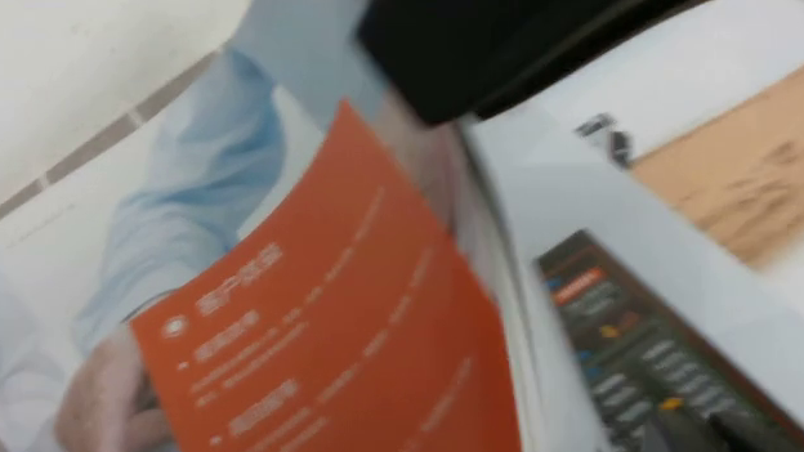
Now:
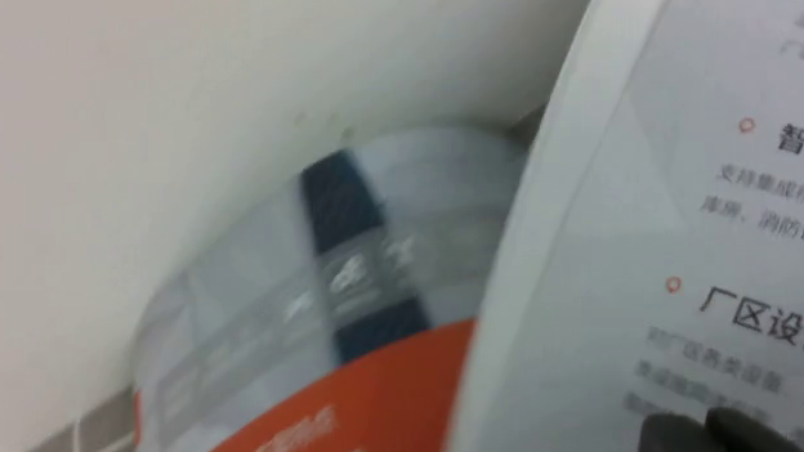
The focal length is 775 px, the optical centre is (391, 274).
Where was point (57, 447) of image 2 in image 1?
out of view
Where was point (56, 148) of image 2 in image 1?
out of view
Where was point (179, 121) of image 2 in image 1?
out of view
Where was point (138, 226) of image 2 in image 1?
out of view
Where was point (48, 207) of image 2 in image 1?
out of view
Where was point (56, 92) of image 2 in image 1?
out of view
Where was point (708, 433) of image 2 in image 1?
on the gripper
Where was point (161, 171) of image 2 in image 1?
out of view
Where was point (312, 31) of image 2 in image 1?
out of view
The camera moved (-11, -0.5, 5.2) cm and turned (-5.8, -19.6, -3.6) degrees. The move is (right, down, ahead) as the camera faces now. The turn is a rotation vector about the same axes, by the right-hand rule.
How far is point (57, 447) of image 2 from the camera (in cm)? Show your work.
Match in image 1: out of view, so can't triangulate
Depth ≈ 35.7 cm
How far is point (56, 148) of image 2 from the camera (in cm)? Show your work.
Match in image 1: out of view, so can't triangulate
Depth ≈ 23.9 cm
